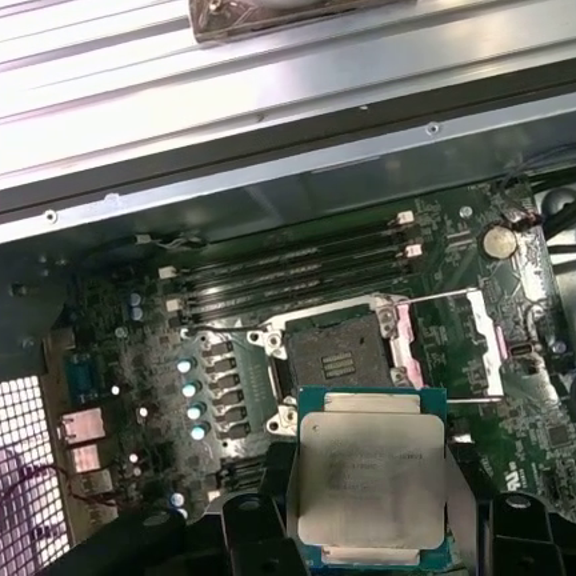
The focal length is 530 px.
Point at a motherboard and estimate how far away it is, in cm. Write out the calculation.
Position in the image: (219, 372)
Endpoints: (98, 432), (570, 344)
Apparent size = sqrt((570 - 98)^2 + (432 - 344)^2) = 480 px
Real size ≈ 28.3 cm
Distance from the camera = focal length * real size / apparent size = 530 * 28.3 / 480 = 31.2 cm
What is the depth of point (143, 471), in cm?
31.9
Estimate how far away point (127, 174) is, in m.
0.185
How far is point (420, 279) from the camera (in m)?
0.329
